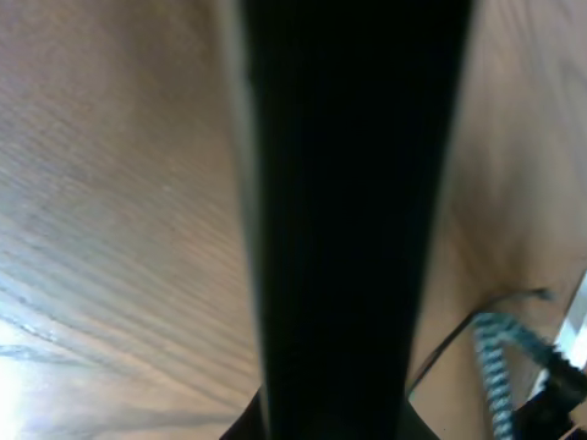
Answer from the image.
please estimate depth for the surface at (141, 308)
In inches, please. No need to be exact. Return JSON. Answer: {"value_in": 9}
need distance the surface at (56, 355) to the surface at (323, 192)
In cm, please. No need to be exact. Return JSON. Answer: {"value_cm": 17}
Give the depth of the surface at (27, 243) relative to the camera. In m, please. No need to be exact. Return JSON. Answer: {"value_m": 0.19}
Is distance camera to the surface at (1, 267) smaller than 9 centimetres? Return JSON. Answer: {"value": false}
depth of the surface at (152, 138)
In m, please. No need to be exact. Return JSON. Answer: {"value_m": 0.21}
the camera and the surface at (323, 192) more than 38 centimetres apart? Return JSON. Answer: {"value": false}
